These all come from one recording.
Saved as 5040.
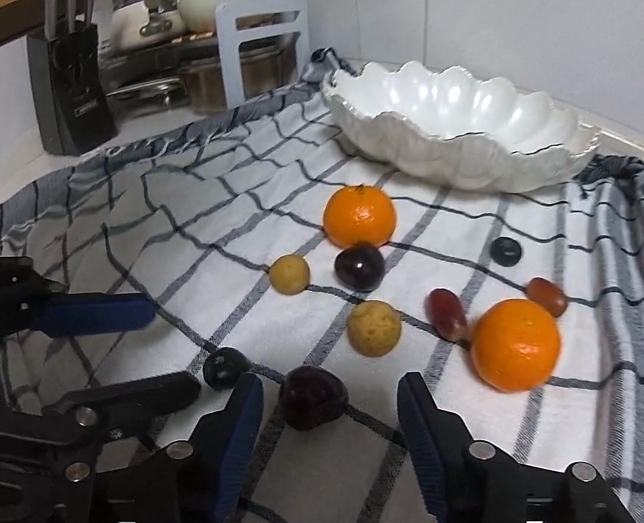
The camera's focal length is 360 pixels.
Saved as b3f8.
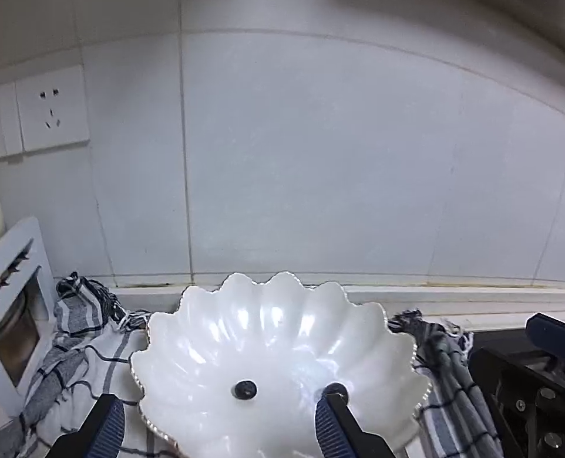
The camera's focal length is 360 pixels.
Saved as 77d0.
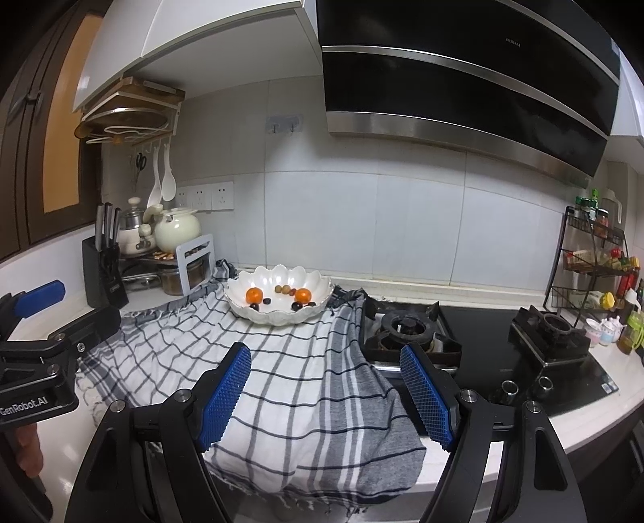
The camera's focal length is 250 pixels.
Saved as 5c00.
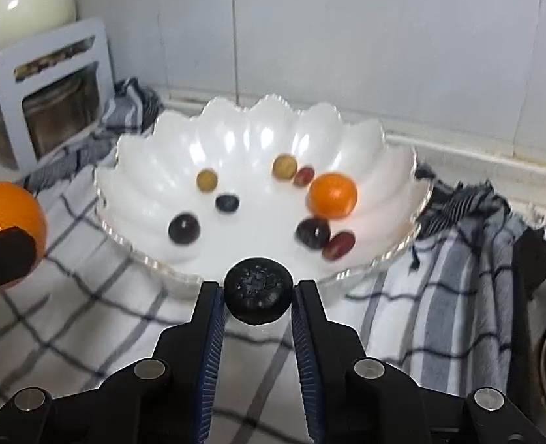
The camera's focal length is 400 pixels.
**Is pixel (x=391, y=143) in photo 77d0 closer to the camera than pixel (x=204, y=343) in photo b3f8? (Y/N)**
N

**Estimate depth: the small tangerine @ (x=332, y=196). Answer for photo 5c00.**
Approximately 0.363 metres

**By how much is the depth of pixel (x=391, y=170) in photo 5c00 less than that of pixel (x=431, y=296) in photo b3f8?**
0.139 metres

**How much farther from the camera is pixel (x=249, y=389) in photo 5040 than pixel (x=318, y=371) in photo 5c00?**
0.023 metres

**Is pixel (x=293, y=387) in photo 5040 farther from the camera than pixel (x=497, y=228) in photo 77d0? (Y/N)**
N

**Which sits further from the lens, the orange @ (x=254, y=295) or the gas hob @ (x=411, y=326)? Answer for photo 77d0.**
The orange

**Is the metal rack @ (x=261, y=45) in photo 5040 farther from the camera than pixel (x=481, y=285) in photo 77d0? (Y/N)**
N

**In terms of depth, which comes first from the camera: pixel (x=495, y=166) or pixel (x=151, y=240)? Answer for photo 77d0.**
Pixel (x=495, y=166)

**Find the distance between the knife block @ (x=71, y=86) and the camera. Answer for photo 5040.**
Approximately 0.406 metres

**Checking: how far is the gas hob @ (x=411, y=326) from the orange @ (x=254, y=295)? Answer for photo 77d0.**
Approximately 0.405 metres

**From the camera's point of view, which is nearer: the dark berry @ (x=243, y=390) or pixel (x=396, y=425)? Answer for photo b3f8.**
Pixel (x=396, y=425)

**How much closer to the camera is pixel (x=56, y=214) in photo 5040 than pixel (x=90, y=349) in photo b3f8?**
0.048 metres

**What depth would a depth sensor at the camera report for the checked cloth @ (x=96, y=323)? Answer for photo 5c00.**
Approximately 0.285 metres

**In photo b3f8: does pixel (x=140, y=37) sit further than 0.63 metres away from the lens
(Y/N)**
N

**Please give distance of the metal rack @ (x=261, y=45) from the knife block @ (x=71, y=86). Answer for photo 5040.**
Approximately 0.301 metres

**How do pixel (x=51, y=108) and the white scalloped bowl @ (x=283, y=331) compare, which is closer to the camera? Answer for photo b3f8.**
Pixel (x=51, y=108)

